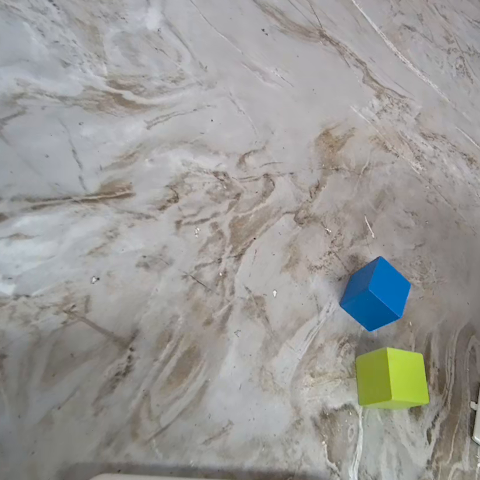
1. Which side edge of the image is the solid blue cube at (374,299) not close to, right or left?
left
2. If air were blown at the solid blue cube at (374,299) from the outside inward toward the photo's middle, which way would the solid blue cube at (374,299) be pushed, left or right?
left
